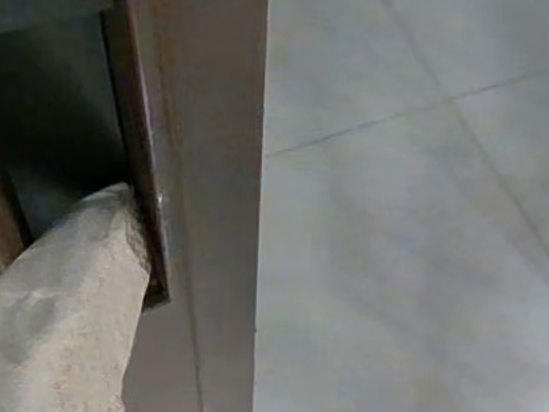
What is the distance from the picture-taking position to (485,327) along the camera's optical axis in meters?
1.248

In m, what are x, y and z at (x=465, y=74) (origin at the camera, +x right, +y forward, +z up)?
(0.337, 1.488, 0.232)

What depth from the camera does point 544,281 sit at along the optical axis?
1286mm

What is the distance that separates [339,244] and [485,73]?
1.432 ft

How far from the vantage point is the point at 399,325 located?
1249 millimetres

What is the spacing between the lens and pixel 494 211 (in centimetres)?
135.0

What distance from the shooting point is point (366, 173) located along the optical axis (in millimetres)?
1384

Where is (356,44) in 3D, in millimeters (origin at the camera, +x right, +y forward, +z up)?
(147, 1516, 283)

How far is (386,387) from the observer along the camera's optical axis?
120.3 centimetres

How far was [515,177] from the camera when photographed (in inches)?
54.45

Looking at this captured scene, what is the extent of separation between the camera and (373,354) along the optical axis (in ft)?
4.024

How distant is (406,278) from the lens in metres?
1.289

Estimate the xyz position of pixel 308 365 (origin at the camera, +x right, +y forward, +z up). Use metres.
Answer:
(0.051, 1.220, -0.227)
